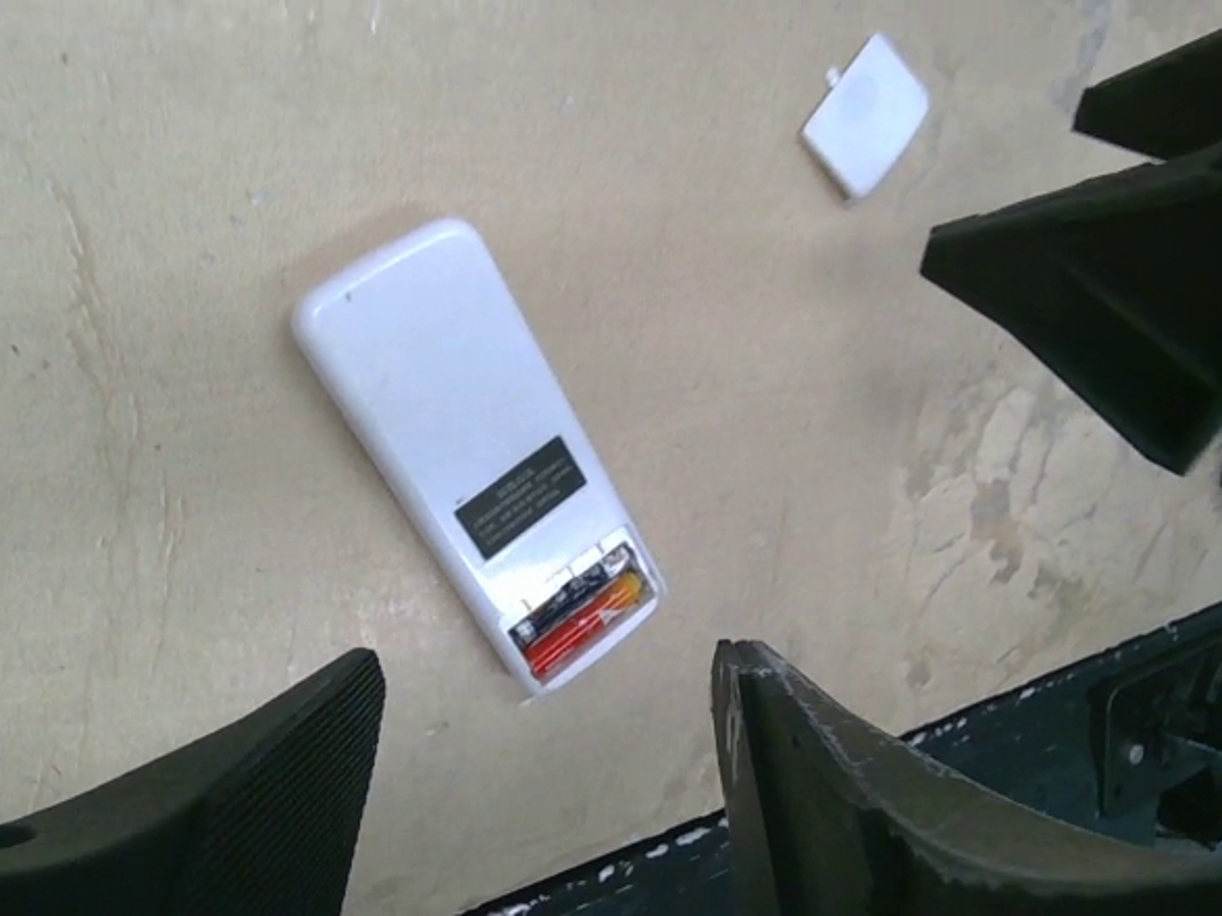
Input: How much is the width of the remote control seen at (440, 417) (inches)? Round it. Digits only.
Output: 2
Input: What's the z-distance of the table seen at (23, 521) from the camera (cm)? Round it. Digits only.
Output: 21
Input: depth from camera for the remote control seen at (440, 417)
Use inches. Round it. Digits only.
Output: 9
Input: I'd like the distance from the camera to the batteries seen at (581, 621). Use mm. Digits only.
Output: 269
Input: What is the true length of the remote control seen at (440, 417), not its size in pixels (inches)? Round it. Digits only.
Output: 5
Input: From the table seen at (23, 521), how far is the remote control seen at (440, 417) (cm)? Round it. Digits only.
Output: 10
